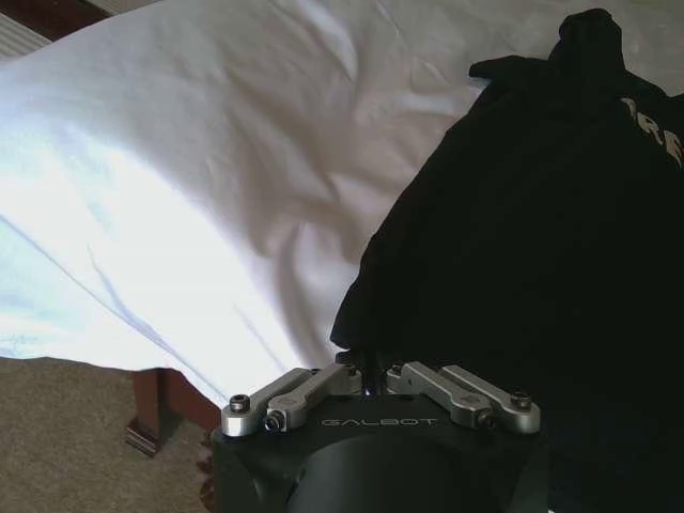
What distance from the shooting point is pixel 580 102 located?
45.4 cm

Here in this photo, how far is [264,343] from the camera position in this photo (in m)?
0.23

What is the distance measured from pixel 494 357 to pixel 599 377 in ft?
0.23

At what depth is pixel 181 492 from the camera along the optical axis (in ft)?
2.62

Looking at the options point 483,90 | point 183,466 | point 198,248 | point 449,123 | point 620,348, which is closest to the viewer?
point 198,248

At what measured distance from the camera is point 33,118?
228 mm

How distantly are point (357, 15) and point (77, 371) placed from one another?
0.83 metres

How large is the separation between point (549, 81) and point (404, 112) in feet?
0.67

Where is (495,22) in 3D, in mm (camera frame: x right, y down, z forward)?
(227, -359, 627)

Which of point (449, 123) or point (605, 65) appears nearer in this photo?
point (449, 123)

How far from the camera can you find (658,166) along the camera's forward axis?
0.45 meters

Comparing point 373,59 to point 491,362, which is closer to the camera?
point 491,362

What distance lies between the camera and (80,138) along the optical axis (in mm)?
229

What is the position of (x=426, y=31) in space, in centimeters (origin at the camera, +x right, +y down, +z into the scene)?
(9.2, -25.6, 46.3)

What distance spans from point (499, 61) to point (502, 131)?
0.13 meters

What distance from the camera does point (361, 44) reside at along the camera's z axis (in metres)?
0.40

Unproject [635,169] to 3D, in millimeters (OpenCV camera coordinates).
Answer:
(289, -92, 415)

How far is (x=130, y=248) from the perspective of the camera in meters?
0.23

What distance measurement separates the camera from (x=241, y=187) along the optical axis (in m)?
0.24

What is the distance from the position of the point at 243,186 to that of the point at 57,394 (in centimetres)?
81.3

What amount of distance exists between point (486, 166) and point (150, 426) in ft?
2.50

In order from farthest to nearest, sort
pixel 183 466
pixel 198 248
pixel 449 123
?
1. pixel 183 466
2. pixel 449 123
3. pixel 198 248

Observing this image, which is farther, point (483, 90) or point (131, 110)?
point (483, 90)
